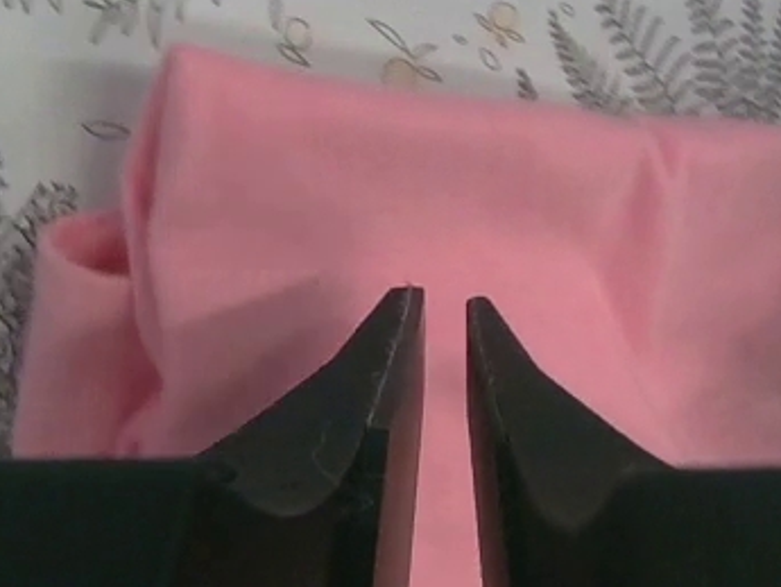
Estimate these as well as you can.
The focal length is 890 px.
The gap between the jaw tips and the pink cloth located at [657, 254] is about 10cm.
